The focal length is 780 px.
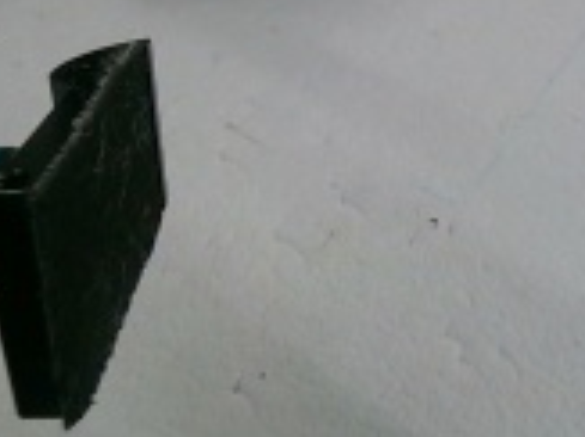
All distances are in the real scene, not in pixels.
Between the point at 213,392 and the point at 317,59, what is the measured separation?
0.348ft

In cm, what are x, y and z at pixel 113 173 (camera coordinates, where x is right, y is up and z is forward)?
(-2.1, 0.6, 9.5)

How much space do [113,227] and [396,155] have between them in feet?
0.400

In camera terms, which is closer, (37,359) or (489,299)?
(37,359)

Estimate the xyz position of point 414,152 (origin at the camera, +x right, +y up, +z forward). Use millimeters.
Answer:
(33, 18, 206)

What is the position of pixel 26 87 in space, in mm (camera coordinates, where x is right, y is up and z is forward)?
(-74, 37, 220)

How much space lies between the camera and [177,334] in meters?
0.174

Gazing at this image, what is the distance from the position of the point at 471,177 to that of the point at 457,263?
0.091 ft

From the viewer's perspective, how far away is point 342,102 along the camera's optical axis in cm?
21.8

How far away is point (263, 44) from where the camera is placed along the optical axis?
0.763 ft

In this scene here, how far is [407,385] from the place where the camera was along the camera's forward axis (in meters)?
0.167

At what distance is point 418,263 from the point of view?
0.606ft

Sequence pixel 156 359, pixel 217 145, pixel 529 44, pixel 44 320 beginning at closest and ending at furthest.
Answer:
pixel 44 320, pixel 156 359, pixel 217 145, pixel 529 44

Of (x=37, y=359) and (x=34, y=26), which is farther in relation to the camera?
(x=34, y=26)

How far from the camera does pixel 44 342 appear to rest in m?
0.079

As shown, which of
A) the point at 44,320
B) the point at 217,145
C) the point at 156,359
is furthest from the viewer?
the point at 217,145

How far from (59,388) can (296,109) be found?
14.4cm

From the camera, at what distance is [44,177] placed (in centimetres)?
7.7

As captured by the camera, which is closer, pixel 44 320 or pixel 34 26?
pixel 44 320

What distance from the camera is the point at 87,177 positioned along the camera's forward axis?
0.283 feet

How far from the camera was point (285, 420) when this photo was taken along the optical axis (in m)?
0.162
